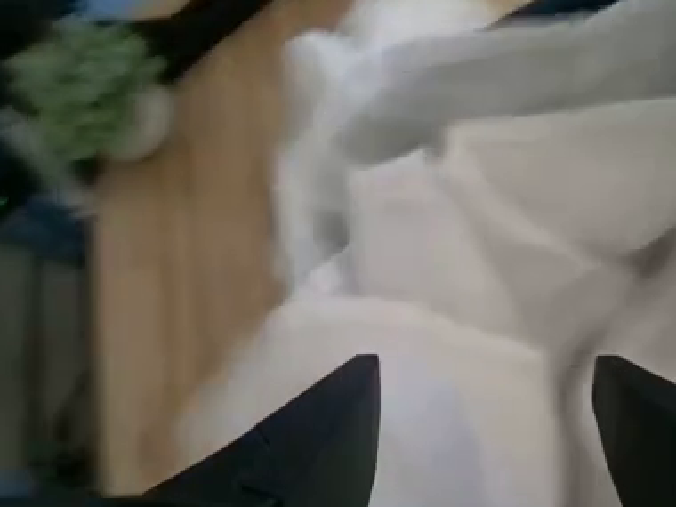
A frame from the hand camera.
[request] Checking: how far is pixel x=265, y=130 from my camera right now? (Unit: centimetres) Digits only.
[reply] 61.4
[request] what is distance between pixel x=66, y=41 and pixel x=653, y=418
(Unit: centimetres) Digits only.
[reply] 71.1
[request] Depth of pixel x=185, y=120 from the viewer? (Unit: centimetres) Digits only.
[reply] 70.7
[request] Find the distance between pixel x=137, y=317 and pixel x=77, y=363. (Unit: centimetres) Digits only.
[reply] 158.9
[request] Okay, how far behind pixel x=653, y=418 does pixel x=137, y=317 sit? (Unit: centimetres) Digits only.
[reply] 57.5
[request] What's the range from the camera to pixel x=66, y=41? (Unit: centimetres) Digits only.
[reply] 66.1
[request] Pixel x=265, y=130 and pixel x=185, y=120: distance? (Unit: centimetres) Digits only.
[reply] 13.9
